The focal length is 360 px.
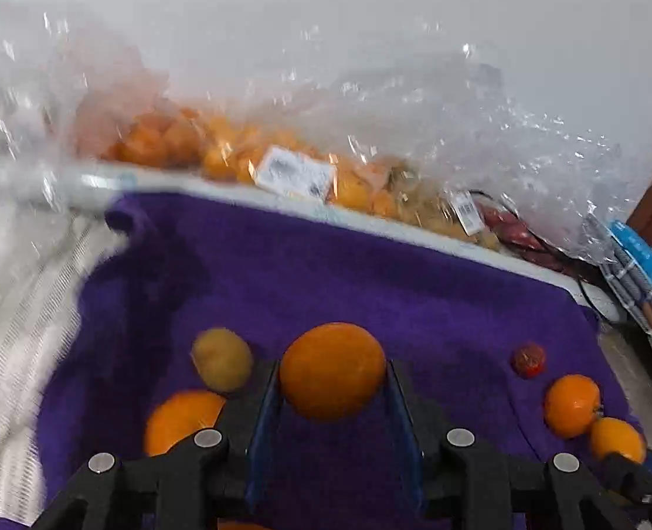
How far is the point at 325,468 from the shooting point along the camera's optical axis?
5.49 inches

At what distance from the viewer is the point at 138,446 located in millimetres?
118

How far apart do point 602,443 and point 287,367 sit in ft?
0.617

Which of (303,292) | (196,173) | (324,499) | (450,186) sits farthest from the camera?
(450,186)

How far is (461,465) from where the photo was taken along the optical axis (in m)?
0.066

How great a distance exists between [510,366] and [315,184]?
19.6cm

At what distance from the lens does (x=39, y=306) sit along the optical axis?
0.494 ft

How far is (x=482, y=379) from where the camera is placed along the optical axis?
8.10 inches

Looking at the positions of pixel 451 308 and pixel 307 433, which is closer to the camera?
pixel 307 433

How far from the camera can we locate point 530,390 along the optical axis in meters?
0.206

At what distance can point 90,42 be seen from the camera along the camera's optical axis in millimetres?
144

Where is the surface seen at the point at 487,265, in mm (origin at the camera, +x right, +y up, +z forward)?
(120, 0, 250)

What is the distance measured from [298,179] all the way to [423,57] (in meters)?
0.189

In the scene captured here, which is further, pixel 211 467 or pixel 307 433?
pixel 307 433

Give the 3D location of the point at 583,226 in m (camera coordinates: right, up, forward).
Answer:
(0.280, 0.045, 0.320)

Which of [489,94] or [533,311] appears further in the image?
[489,94]

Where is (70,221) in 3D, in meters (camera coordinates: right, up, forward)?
(-0.175, 0.031, 0.200)

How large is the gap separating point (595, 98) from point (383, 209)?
0.379m

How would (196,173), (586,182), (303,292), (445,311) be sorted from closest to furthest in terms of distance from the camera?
(303,292) → (445,311) → (196,173) → (586,182)

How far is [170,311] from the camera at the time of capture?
0.170 metres

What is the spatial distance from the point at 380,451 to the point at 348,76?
1.015ft

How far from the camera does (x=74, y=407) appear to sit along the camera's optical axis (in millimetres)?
94

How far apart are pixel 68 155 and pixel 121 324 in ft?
0.404
